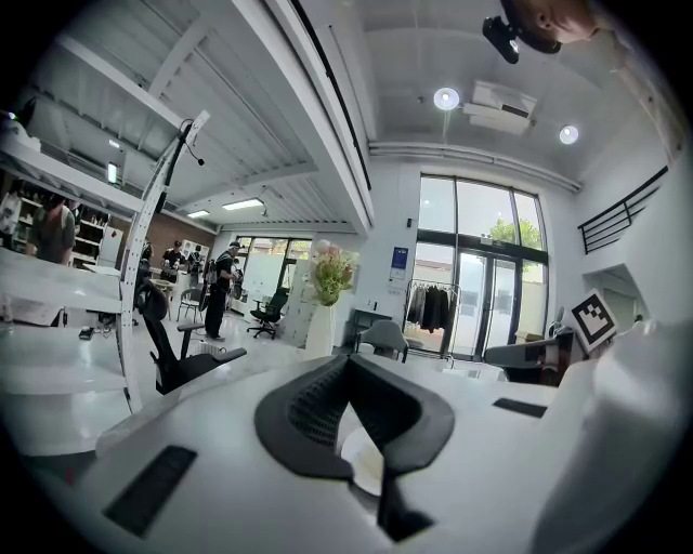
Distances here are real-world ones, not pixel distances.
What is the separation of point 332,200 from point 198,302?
11.542 feet

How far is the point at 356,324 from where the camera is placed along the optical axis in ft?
10.45

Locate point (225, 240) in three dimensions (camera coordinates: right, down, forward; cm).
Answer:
(-417.8, -127.1, 494.1)

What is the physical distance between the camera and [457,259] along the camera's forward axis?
315.8 cm

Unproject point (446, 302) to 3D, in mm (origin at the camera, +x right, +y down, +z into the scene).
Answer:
(1826, 461, 2665)

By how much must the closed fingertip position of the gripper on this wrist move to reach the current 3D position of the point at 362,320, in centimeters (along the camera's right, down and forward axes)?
(32.8, 81.8, 306.3)

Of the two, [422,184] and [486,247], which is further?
[422,184]

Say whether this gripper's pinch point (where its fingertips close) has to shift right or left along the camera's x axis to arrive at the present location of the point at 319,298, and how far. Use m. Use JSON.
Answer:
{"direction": "left", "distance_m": 0.072}

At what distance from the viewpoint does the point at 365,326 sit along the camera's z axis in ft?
10.34

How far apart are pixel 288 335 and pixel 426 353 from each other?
2.90m

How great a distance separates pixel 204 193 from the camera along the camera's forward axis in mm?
2870

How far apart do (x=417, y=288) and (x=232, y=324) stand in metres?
4.12

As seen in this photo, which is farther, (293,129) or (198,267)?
(198,267)

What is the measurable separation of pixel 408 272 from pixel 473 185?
3040 mm

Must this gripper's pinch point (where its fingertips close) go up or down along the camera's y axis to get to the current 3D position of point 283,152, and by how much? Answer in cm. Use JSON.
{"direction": "up", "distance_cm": 173.6}

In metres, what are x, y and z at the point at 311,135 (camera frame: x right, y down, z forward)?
(-0.326, -1.362, 1.274)

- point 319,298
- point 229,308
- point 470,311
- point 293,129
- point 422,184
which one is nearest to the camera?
point 319,298

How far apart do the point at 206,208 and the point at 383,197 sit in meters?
4.95

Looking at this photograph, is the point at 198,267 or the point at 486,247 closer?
the point at 486,247

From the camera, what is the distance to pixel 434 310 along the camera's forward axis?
2.66 m

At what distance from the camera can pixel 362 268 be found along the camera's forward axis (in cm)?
351.1

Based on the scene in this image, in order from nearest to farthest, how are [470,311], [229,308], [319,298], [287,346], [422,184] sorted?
[319,298] → [287,346] → [470,311] → [422,184] → [229,308]

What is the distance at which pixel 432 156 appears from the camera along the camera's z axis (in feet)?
10.51

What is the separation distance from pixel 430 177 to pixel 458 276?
2.61 m

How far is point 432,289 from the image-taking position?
279.1cm

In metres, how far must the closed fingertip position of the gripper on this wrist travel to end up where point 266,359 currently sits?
0.48

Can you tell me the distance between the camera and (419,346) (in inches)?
122.10
